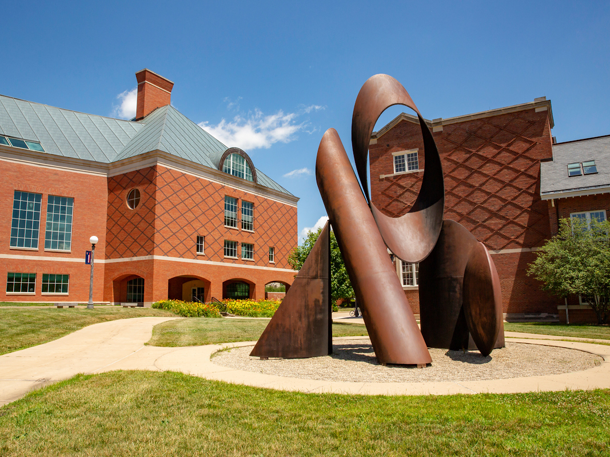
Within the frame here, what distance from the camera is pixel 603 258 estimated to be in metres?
18.9

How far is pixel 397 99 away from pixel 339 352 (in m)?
5.82

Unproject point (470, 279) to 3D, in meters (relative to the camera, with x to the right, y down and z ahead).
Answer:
(3.24, 0.99, 8.46)

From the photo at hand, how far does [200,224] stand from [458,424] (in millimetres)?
27935

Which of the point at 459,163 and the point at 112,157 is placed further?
the point at 112,157

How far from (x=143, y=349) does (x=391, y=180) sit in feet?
65.9

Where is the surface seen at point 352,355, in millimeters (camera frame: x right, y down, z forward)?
(1025, 2762, 9282)

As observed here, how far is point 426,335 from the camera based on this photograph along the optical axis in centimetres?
1042

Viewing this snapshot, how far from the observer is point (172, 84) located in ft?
131

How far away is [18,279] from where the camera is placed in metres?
26.0

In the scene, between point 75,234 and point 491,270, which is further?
point 75,234

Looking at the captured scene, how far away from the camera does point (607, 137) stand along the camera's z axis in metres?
25.4

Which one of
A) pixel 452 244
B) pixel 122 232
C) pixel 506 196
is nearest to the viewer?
pixel 452 244

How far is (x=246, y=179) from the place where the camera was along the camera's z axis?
1390 inches

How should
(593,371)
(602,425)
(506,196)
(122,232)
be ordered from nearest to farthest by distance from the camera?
(602,425), (593,371), (506,196), (122,232)

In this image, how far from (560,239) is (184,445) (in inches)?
894

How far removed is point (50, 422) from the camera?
425 cm

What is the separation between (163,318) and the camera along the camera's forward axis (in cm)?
2126

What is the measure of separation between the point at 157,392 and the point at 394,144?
24.5 m

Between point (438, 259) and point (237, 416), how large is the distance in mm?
6979

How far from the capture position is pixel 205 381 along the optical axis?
6247 millimetres

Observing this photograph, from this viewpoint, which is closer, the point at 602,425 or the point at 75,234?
the point at 602,425

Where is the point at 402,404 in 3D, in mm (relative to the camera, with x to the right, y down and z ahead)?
(1105, 2010, 4891)
